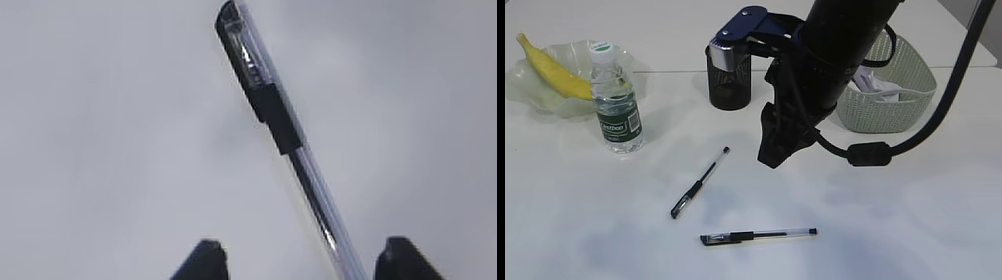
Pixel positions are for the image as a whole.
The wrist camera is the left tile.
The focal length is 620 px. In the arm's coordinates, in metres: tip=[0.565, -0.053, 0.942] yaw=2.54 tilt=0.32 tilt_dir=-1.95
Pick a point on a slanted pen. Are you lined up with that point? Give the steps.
Slanted pen: pixel (290, 144)
Going straight down, the gripper lands at: (315, 148)
Gap right in the picture ≈ -0.011 m
Gap up in the picture ≈ 0.002 m
Picture right, in the arm's axes = (cos(yaw), sin(yaw)) = (cos(2.54), sin(2.54)) = (-0.824, 0.566)
Picture up, in the arm's axes = (-sin(yaw), cos(yaw)) = (-0.566, -0.824)
Move = gap right × picture right + gap up × picture up = -0.011 × (-0.824, 0.566) + 0.002 × (-0.566, -0.824) = (0.008, -0.008) m
Goal = tip + move = (0.565, -0.053) + (0.008, -0.008) = (0.573, -0.061) m
Length of the move = √(0.008² + (-0.008)²) = 0.011 m
Lined up (within 0.02 m)? 0.011 < 0.02, so yes
